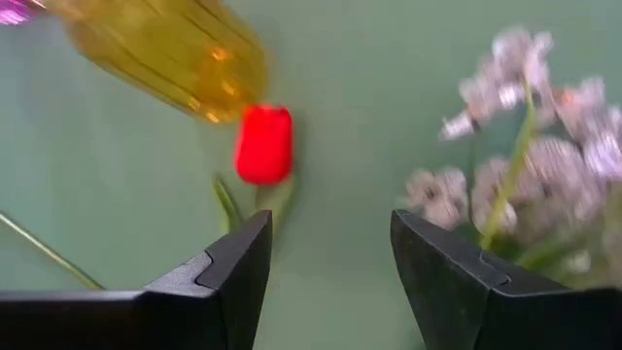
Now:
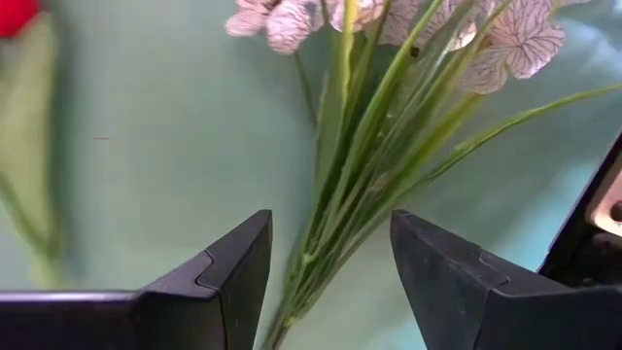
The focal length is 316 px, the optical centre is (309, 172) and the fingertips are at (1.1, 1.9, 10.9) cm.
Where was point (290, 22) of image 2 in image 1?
[444, 213]
